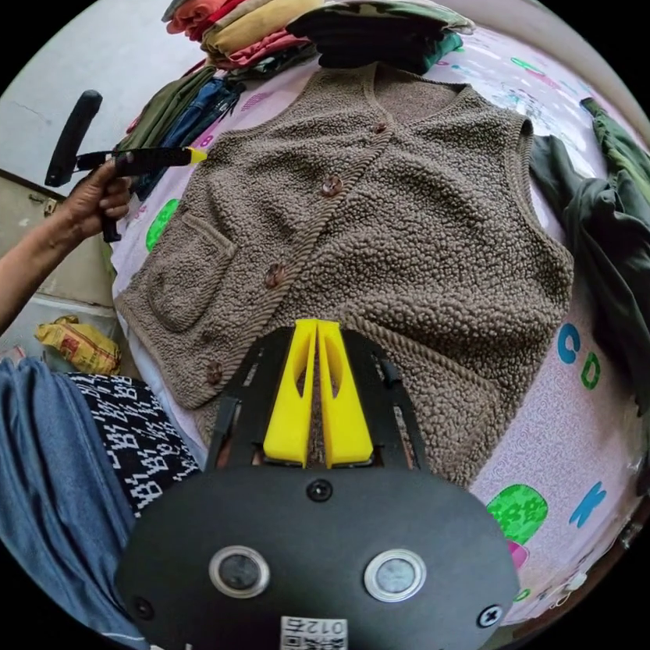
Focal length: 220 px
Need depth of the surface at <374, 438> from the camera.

The camera is 63 mm from the surface at <374, 438>.

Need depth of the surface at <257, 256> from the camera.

The camera is 232 mm from the surface at <257, 256>.

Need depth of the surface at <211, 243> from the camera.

The camera is 246 mm from the surface at <211, 243>.

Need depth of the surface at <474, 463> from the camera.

The camera is 144 mm from the surface at <474, 463>.

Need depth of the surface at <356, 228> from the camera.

The camera is 207 mm from the surface at <356, 228>.

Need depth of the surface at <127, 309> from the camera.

The camera is 259 mm from the surface at <127, 309>.

